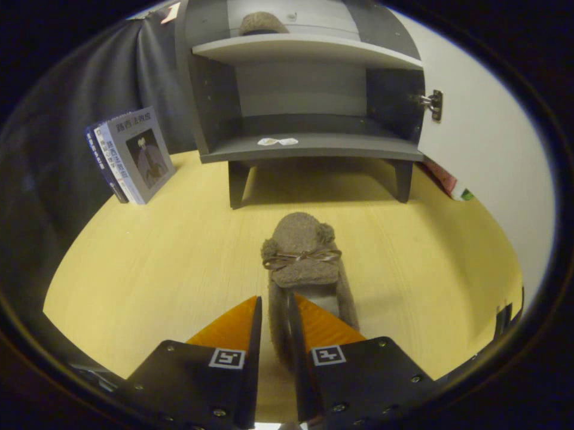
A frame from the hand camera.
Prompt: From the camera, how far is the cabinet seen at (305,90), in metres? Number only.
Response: 0.412

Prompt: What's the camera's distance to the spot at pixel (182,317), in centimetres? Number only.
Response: 18.2

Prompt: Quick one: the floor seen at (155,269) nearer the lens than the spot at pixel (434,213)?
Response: yep

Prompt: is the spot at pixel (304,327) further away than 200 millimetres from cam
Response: nope

